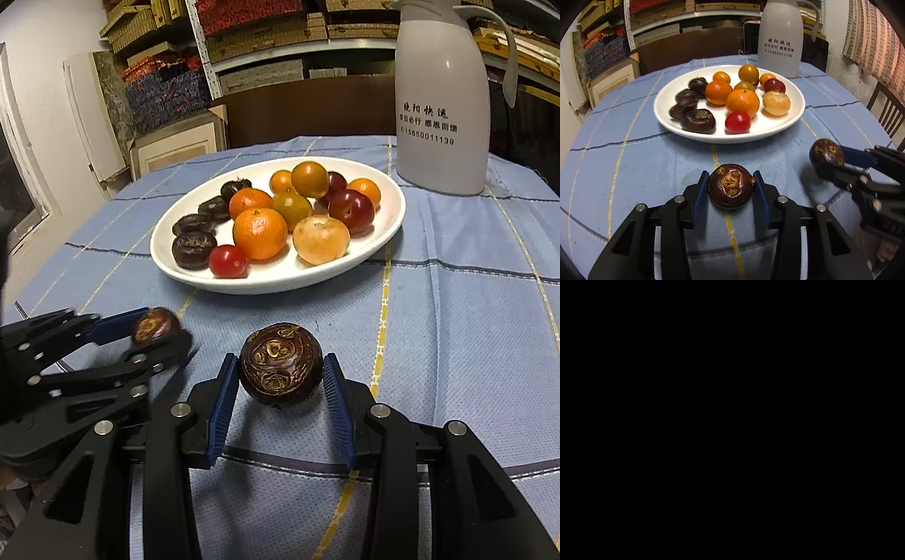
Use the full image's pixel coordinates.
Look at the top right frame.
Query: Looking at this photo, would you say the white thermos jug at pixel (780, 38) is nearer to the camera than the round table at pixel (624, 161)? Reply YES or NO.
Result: NO.
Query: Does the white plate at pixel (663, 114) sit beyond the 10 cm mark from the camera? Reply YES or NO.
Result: YES.
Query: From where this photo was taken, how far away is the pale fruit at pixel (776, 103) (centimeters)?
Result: 17.4 cm.
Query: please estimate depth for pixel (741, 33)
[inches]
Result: 32.1 in.
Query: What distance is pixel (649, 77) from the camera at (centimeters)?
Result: 39.6 cm.
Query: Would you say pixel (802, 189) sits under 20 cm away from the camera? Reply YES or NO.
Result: YES.
